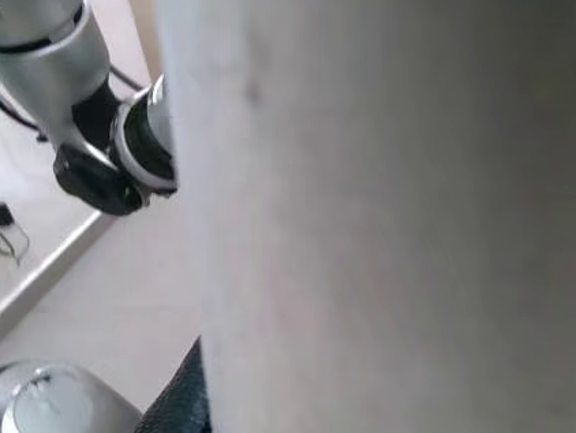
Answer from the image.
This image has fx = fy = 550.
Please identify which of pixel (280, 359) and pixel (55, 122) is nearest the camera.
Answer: Pixel (280, 359)
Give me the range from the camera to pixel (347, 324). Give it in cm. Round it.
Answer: 5 centimetres
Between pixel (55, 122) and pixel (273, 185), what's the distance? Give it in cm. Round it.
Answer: 36 centimetres
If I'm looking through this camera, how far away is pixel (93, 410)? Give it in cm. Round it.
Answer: 39 centimetres
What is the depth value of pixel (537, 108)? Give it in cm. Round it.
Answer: 4 centimetres
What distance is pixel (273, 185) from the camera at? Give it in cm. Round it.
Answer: 5 centimetres
